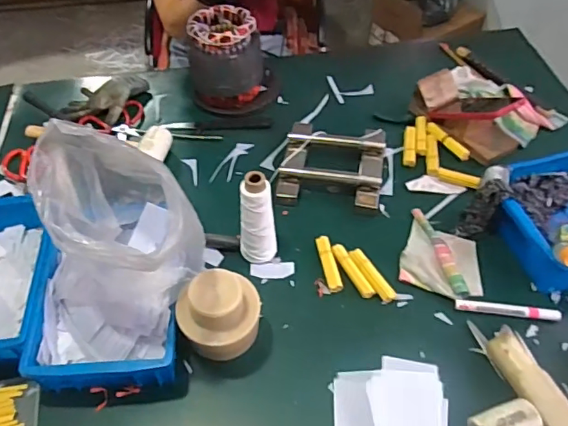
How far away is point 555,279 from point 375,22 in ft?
5.820

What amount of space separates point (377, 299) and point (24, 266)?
0.564 metres

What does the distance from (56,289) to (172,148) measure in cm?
38.6

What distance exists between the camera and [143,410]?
68.2 centimetres

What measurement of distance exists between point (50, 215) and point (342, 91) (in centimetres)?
73.8

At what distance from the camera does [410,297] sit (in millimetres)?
788

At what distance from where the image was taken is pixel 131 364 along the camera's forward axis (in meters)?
0.627

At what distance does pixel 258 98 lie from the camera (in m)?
1.094

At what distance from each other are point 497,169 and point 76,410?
2.410 ft

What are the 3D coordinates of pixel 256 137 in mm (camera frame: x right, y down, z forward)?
(-59, -155, 1039)

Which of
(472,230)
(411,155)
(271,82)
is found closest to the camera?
(472,230)

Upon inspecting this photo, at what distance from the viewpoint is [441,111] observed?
1.062m

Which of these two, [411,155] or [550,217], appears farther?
[411,155]

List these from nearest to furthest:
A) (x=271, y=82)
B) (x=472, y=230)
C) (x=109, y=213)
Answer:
1. (x=109, y=213)
2. (x=472, y=230)
3. (x=271, y=82)

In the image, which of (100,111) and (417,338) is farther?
(100,111)

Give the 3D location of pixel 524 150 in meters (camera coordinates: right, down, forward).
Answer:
(0.445, -0.115, 0.989)

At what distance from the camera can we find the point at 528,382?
65.5 centimetres

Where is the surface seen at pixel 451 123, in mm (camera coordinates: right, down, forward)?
(315, -169, 998)

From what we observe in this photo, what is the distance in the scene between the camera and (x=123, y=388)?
27.07 inches

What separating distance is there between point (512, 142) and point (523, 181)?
0.165m

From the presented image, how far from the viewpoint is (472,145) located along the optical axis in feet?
3.205

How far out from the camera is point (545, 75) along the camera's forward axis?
1.150 metres

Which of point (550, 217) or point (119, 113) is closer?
point (550, 217)
